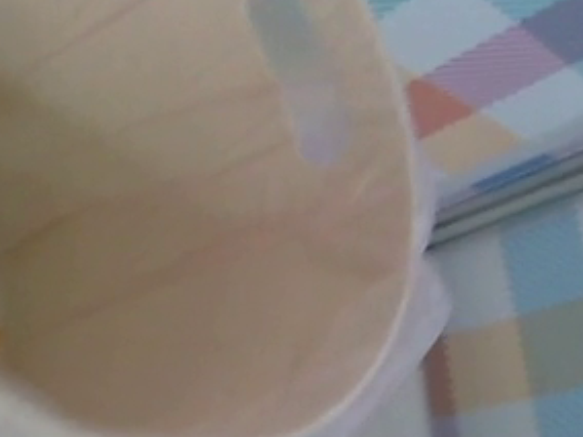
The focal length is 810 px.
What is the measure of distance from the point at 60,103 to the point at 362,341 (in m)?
0.24

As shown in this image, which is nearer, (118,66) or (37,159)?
(118,66)

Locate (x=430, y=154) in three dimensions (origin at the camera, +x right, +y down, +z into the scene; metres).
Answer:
(0.133, -0.060, 0.800)

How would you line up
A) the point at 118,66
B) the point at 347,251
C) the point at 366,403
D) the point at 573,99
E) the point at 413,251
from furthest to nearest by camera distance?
the point at 573,99, the point at 118,66, the point at 347,251, the point at 413,251, the point at 366,403

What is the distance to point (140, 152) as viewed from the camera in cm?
42.5

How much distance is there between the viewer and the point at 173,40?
0.39 m

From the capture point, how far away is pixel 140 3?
388mm

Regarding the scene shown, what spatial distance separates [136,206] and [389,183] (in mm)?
157

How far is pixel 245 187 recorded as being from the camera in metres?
0.39

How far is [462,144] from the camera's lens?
2.597ft

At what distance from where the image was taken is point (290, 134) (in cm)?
37.3

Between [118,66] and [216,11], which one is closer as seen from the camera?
[216,11]

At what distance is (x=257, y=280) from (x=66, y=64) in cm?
15.8

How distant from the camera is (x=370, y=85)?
34.8 centimetres

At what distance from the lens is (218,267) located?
0.38 m

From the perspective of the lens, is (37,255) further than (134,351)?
Yes

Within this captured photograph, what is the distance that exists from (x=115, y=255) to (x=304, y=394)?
0.687 ft

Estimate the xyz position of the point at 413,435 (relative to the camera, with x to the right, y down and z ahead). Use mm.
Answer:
(119, 214, 787)

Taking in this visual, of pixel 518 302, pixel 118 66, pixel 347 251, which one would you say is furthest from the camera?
pixel 518 302

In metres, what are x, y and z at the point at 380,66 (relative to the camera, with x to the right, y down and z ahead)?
(0.037, -0.063, 0.346)

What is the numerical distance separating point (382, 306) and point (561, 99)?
50.7 cm

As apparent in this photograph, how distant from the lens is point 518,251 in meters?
0.89

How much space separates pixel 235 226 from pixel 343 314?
10.9 cm
